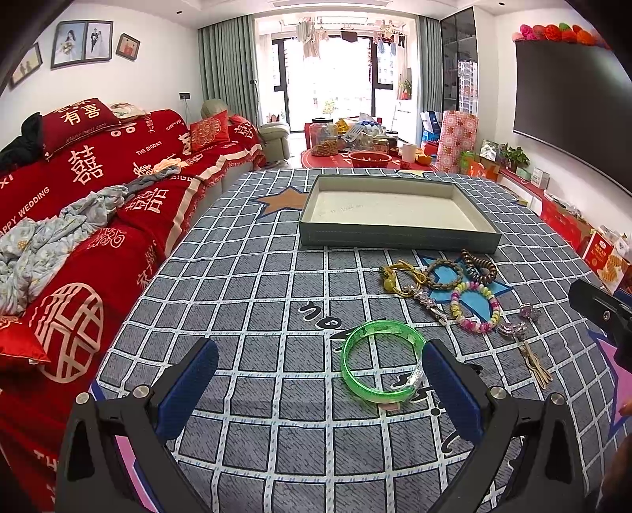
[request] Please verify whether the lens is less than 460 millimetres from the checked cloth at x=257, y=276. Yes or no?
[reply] Yes.
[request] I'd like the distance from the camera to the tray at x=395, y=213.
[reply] 383 millimetres.
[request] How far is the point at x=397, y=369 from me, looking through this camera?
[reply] 179 millimetres.
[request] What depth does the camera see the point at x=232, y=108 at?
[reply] 2694 millimetres.
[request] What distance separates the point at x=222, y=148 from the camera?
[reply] 1621 millimetres.
